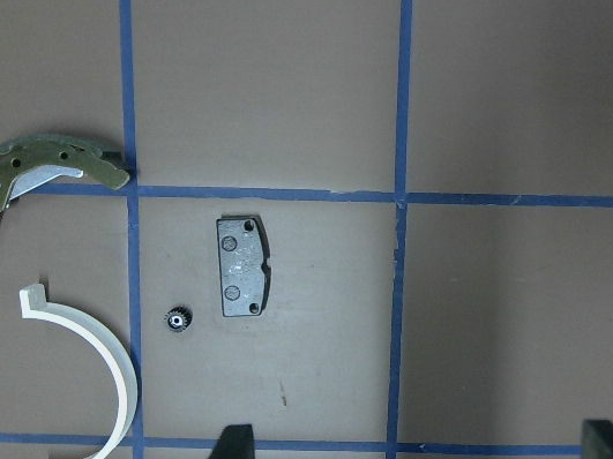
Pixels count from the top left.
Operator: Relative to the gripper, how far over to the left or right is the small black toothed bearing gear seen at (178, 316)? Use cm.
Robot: Left by 19.0 cm.
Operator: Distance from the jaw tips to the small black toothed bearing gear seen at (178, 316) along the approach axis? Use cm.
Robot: 31.8 cm.
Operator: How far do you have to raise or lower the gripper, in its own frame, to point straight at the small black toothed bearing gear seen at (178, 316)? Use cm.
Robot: Down by 4.7 cm.
